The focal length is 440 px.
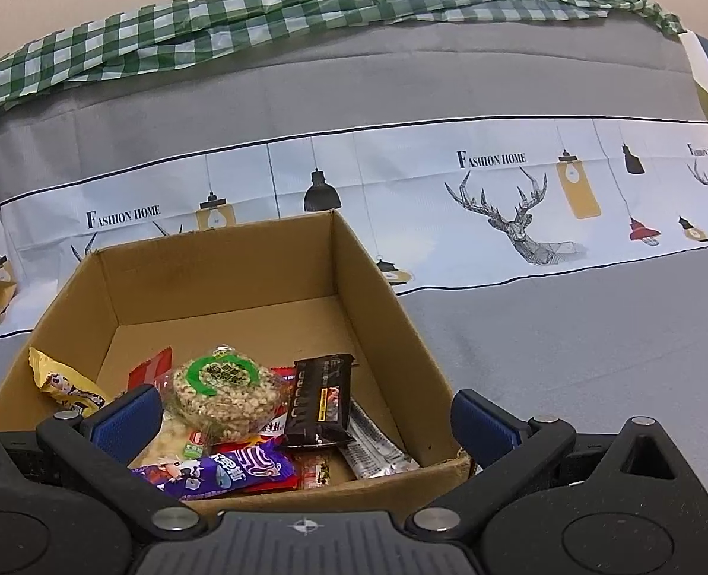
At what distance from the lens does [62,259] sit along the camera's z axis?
61.9 centimetres

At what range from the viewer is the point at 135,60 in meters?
0.574

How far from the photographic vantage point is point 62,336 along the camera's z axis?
0.336m

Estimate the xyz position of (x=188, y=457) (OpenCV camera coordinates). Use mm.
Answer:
(-112, 118, 275)

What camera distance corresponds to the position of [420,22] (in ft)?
2.168

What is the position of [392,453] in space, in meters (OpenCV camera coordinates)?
(0.028, 0.111, 0.285)

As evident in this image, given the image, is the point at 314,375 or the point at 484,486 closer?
the point at 484,486

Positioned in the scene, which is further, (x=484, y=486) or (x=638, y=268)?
(x=638, y=268)

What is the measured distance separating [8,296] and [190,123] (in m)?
0.428

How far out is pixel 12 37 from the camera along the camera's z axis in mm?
618

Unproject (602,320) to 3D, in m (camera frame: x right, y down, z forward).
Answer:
(0.303, 0.039, 0.478)

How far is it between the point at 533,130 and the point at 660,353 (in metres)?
0.463

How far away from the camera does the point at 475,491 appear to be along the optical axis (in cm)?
6.6

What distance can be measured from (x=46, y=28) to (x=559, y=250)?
1053mm

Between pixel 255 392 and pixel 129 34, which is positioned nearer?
pixel 255 392

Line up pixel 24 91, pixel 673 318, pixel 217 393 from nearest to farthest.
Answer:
pixel 217 393 < pixel 673 318 < pixel 24 91

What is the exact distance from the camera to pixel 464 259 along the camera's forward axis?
625mm

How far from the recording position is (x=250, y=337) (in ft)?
1.484

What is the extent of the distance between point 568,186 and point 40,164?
2.972 feet

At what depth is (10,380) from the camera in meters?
0.242

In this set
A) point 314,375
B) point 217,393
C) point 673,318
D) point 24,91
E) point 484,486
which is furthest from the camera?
point 24,91

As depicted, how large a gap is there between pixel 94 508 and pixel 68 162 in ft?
2.425

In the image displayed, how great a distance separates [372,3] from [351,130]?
0.760 ft
